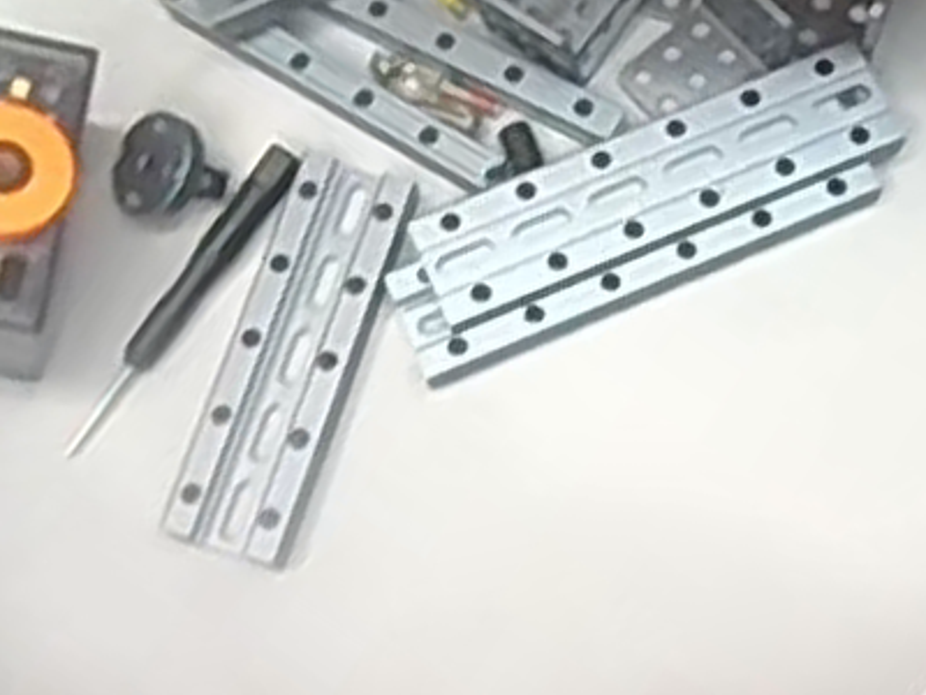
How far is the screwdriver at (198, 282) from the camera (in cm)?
31.7
